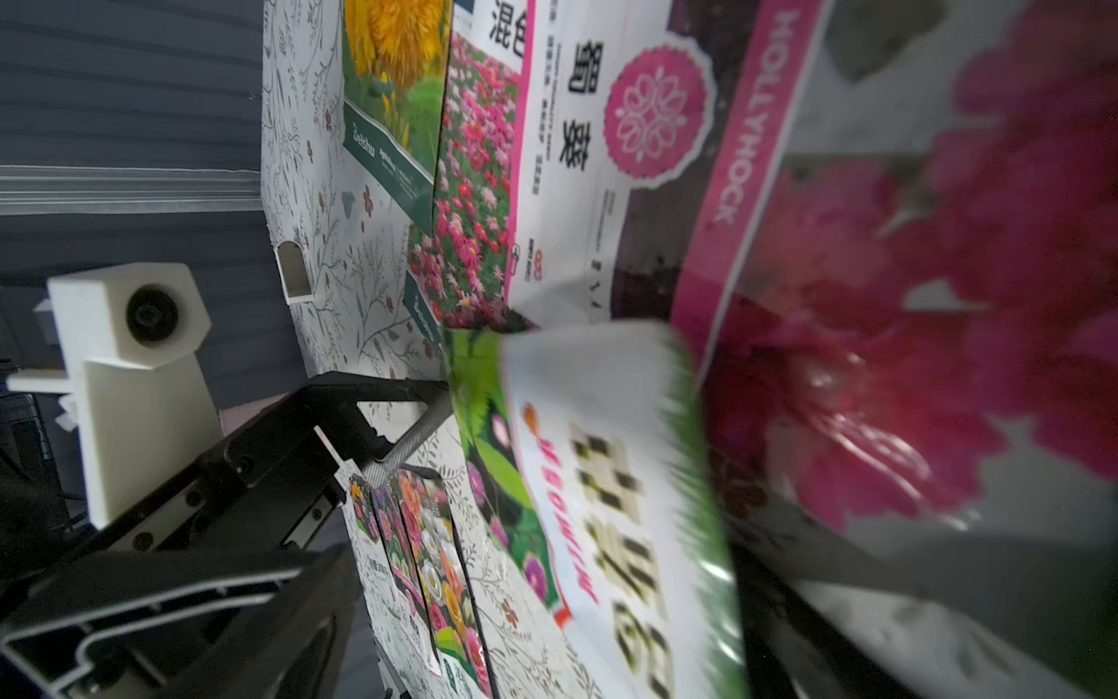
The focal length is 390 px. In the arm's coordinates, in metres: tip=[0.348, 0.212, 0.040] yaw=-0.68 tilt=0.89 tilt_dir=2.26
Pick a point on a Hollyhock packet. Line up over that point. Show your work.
Hollyhock packet: pixel (816, 255)
Going straight down, the gripper lands at: (580, 540)
Gap right in the image ≈ 0.034 m
Gap up in the image ≈ 0.070 m
Image right, in the arm's axes = (cos(yaw), sin(yaw)) = (cos(-0.68), sin(-0.68)) = (0.778, -0.629)
Image up, in the arm's axes = (-sin(yaw), cos(yaw)) = (0.629, 0.778)
Move = gap right × image right + gap up × image up = 0.034 × (0.778, -0.629) + 0.070 × (0.629, 0.778) = (0.070, 0.033) m
Goal = tip + move = (0.348, 0.212) + (0.070, 0.033) = (0.418, 0.245) m
Length of the move = √(0.070² + 0.033²) = 0.077 m
Lined up to begin with (within 0.02 m)? 0.077 ≥ 0.02, so no
